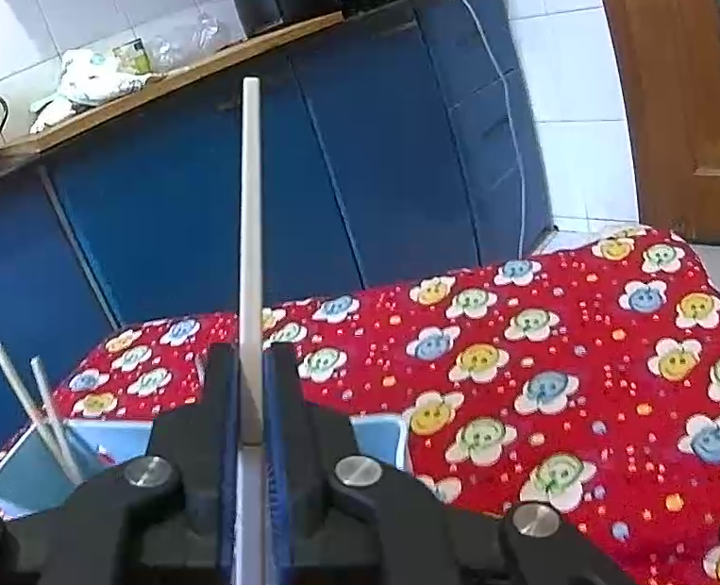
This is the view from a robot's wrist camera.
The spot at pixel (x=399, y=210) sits 1185 mm from the camera.
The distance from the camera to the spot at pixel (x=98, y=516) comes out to 68 mm.
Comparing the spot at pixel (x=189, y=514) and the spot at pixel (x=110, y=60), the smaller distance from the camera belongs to the spot at pixel (x=189, y=514).
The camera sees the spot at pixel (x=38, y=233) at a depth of 689 mm.
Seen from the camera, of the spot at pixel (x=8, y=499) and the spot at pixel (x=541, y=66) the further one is the spot at pixel (x=541, y=66).
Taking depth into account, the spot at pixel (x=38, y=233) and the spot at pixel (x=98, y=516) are 744 mm apart.
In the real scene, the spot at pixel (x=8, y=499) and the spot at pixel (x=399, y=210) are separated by 1026 mm, point to point.
